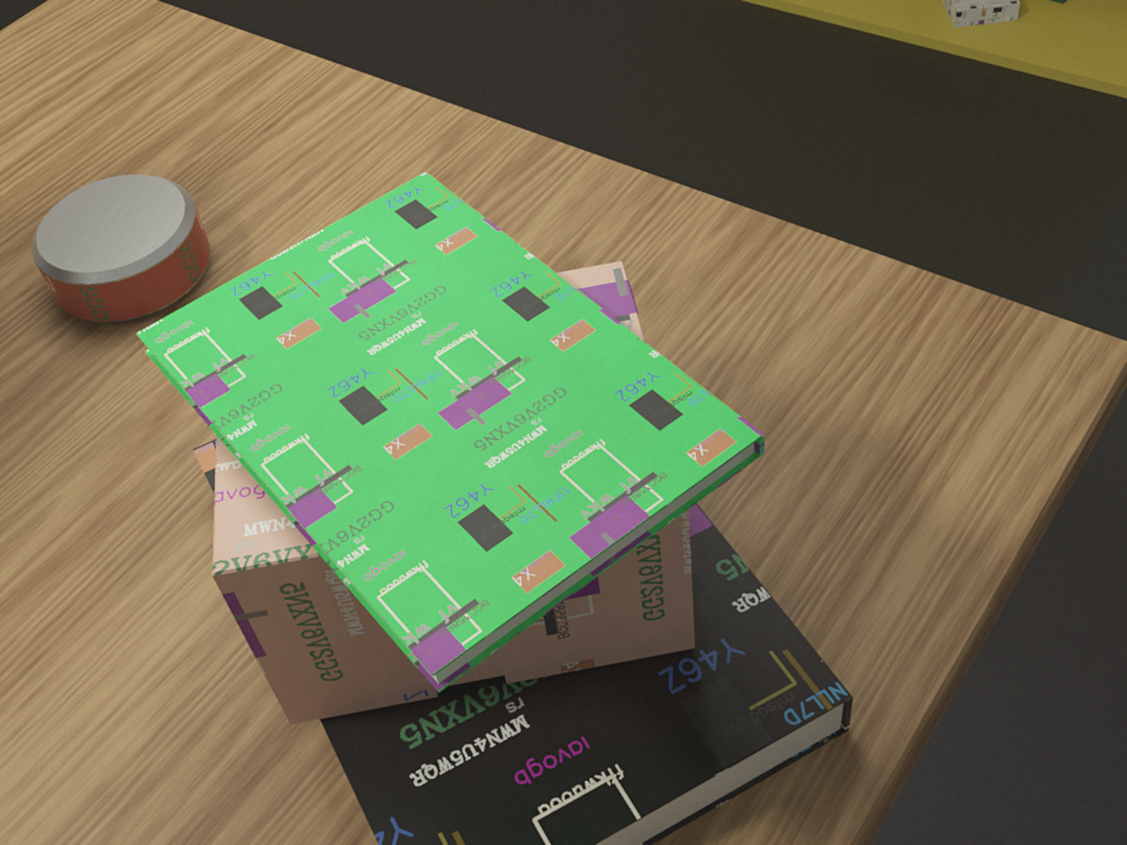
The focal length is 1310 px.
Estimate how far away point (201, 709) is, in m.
0.52
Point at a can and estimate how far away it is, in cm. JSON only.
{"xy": [121, 248], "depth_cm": 66.1}
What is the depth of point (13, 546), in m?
0.58
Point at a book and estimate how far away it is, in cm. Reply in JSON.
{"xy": [447, 420], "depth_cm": 42.8}
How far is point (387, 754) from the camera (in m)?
0.47
